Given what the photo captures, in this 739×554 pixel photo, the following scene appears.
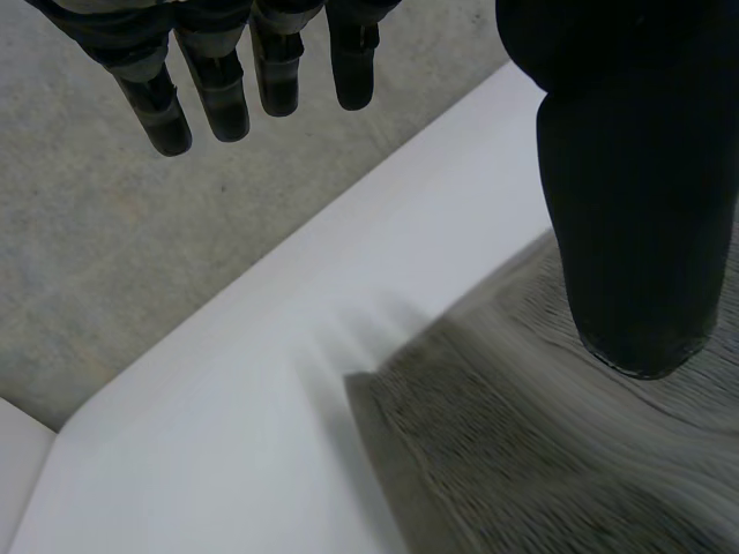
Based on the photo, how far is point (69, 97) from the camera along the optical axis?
1.579ft

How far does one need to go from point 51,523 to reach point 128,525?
0.13m

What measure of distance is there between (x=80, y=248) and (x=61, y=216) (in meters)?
0.04

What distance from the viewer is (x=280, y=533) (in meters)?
0.24

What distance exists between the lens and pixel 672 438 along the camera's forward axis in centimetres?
16.3

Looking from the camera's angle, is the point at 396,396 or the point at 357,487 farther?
the point at 396,396

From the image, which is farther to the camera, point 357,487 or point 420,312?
point 420,312

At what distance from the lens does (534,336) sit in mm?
239

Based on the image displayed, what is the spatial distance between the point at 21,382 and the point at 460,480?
57.7 cm

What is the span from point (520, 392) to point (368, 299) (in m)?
0.17

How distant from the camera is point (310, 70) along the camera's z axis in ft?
1.85

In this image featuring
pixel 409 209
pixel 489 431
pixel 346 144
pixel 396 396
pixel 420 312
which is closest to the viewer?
pixel 489 431

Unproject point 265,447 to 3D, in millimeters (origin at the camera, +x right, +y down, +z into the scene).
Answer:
(-70, 110, 299)

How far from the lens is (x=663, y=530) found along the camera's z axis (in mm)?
144

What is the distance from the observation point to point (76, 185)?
0.51 m

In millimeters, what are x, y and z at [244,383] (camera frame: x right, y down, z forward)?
(-106, 86, 378)

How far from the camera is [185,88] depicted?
0.52 m

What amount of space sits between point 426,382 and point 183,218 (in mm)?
423

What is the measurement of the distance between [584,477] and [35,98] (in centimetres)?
59.0

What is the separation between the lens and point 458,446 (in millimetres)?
214

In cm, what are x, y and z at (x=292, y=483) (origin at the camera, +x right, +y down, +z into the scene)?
(-4.5, 11.6, 25.9)

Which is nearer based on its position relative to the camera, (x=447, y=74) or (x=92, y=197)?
(x=92, y=197)

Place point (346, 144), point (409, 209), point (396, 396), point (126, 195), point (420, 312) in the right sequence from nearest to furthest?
1. point (396, 396)
2. point (420, 312)
3. point (409, 209)
4. point (126, 195)
5. point (346, 144)
